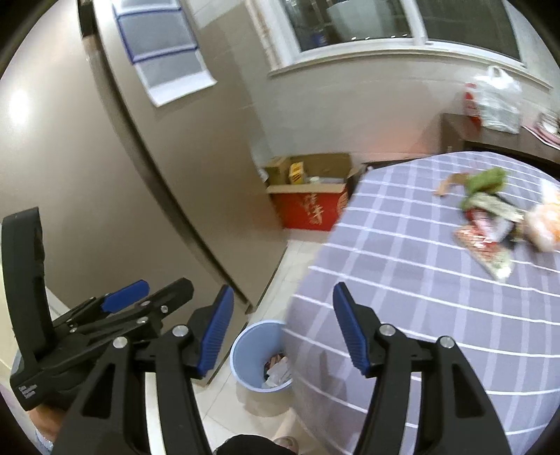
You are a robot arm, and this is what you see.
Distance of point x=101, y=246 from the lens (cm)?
40.1 cm

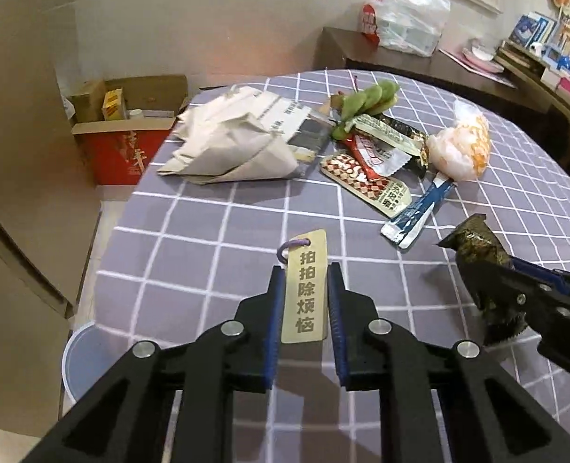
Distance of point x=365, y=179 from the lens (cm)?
21.1 cm

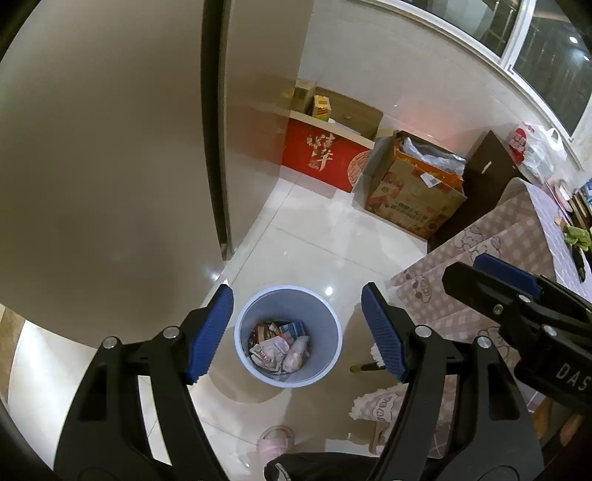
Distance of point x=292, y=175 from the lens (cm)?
114.2 cm

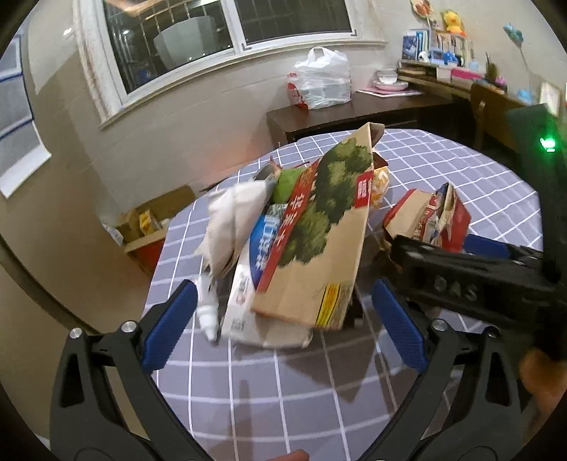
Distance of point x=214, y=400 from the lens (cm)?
12.0 cm

